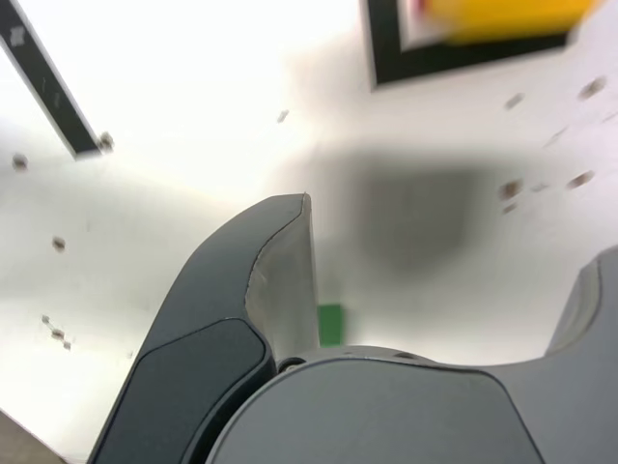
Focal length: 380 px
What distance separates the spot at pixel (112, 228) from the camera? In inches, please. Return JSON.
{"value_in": 10.6}
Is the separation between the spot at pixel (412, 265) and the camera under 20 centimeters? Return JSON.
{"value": false}
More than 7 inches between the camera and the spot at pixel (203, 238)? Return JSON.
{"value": true}
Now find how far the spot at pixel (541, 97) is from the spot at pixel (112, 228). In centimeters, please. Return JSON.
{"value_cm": 28.3}
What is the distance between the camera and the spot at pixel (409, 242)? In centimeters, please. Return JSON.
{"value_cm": 26.1}
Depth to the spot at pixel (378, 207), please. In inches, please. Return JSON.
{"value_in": 9.7}
